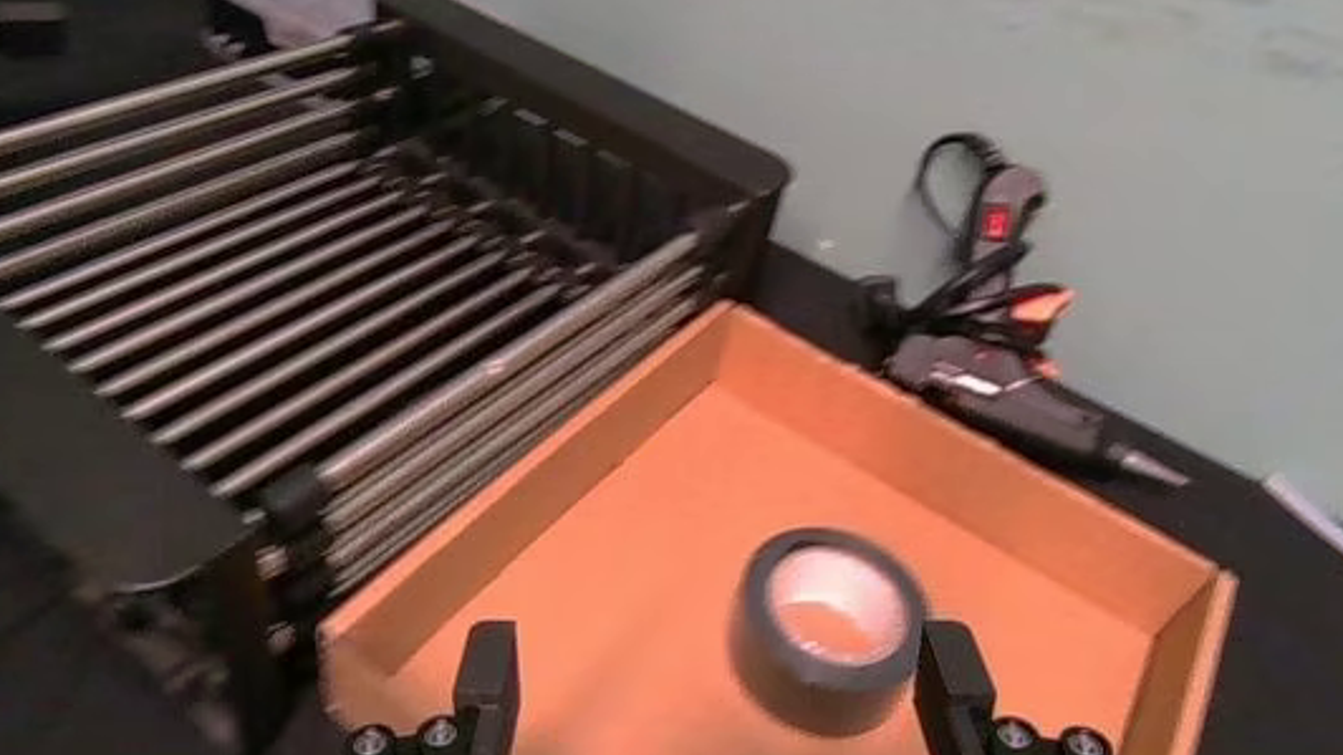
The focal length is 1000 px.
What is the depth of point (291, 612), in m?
0.255
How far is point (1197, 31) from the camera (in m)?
0.353
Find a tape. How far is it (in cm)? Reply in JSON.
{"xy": [826, 604], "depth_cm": 32.2}
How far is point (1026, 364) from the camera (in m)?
0.397
